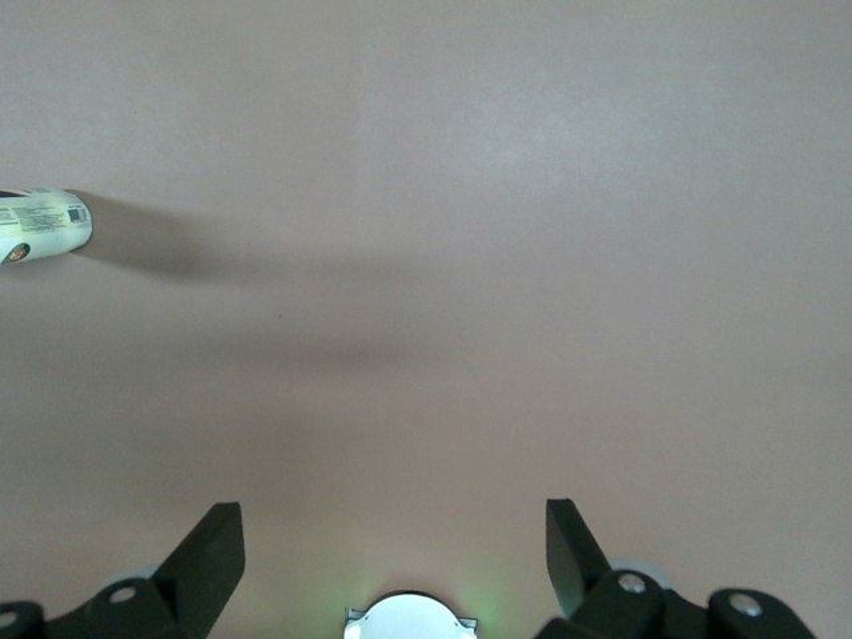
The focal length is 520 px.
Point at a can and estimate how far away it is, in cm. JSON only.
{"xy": [45, 222], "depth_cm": 52.6}
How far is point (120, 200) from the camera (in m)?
0.596
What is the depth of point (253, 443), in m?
0.669
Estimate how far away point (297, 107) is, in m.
0.567
